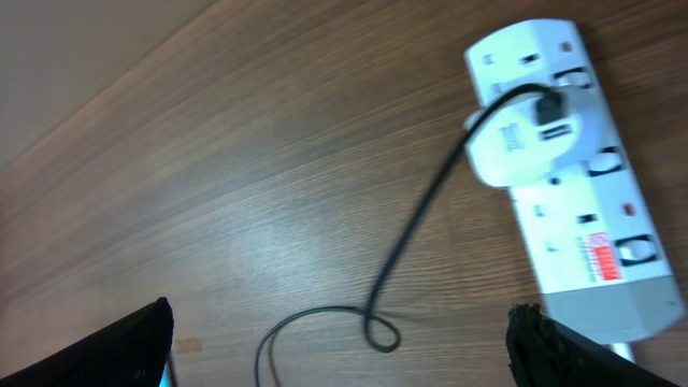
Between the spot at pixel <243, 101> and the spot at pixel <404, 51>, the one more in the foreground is the spot at pixel <404, 51>.
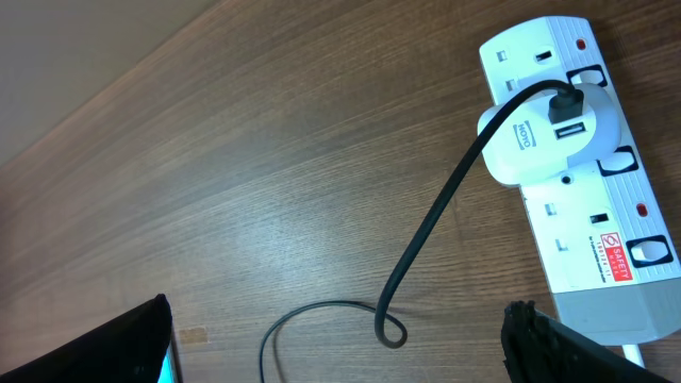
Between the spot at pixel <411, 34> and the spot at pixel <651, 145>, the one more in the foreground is the spot at pixel <651, 145>.
